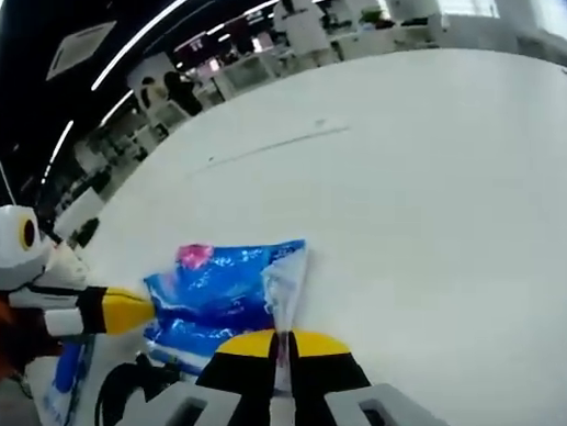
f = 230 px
ok so pixel (280,122) and pixel (389,172), which one is further away from the camera in this shot
Format: JSON
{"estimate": "pixel (280,122)"}
Range to pixel (124,53) in mm? Format: JSON
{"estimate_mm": 2823}
What's the additional depth of pixel (348,158) compared with pixel (197,250) in mm? Format: JSON
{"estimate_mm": 42}
Let me check the distance from pixel (389,172) to pixel (280,122). In mm, please. Format: JSON
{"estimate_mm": 267}
In three-dimensional space, how far apart are pixel (174,41) and pixel (197,250) in mm? Format: JSON
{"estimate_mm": 5019}
Find the distance between pixel (174,41) and the camera. In mm, please. Format: JSON
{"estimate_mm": 3251}
From pixel (213,213), how far is pixel (124,53) in mm? Format: JSON
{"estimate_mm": 4939}
